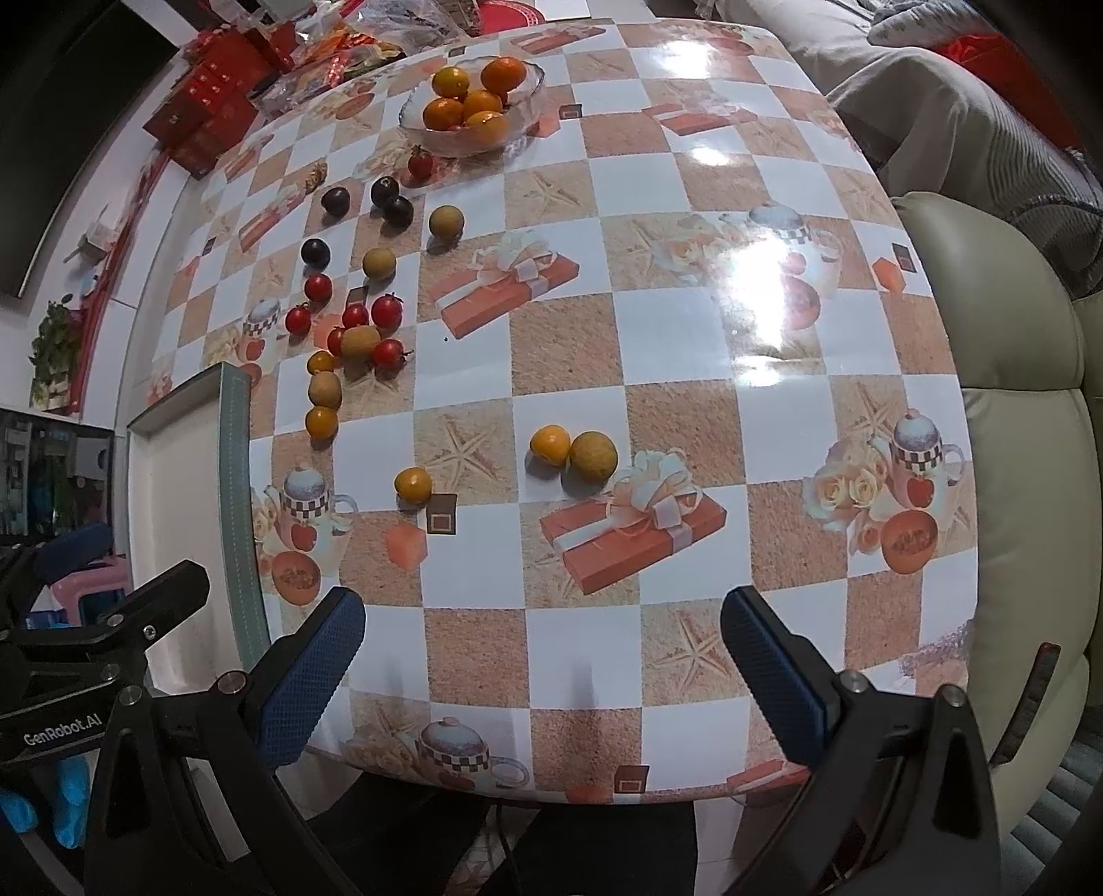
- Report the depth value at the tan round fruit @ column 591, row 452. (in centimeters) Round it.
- 22 cm.
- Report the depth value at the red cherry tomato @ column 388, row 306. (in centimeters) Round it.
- 26 cm.
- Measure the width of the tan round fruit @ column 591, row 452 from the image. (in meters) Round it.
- 0.03 m.
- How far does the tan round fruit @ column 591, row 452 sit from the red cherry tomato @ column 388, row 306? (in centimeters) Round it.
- 17 cm.
